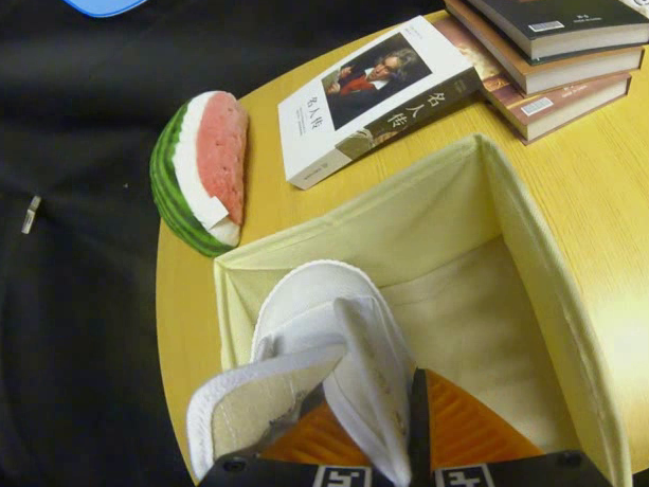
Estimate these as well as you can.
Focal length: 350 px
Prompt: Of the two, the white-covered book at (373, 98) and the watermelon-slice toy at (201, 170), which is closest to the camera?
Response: Should be the white-covered book.

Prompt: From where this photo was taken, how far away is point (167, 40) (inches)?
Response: I'd estimate 21.0 inches.

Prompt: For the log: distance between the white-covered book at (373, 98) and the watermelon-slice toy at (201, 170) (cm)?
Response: About 27.1 centimetres apart.

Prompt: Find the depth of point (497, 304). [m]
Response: Depth: 0.285 metres.

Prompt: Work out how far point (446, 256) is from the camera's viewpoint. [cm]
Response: I'd say 30.6 centimetres.

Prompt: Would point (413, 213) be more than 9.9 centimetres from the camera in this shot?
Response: yes

